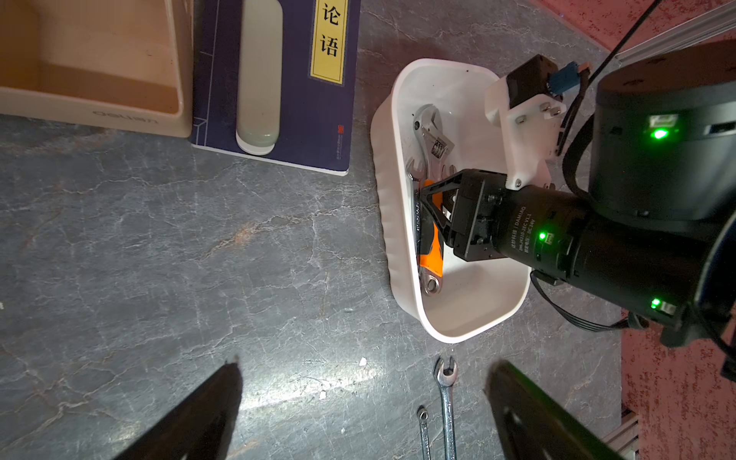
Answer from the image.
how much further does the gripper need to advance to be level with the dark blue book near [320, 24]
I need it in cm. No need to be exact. roughly 24 cm
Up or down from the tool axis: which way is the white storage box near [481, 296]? down
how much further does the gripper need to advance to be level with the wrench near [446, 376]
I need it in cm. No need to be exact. roughly 14 cm
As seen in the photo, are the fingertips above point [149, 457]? yes
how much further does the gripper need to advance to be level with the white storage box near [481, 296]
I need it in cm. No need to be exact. roughly 18 cm
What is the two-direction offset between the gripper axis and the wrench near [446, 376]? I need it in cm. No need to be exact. 10 cm to the right, then 20 cm down
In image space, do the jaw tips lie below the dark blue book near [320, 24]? yes
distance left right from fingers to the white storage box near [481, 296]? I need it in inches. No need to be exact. 6 in to the right
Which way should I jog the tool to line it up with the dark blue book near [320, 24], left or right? left
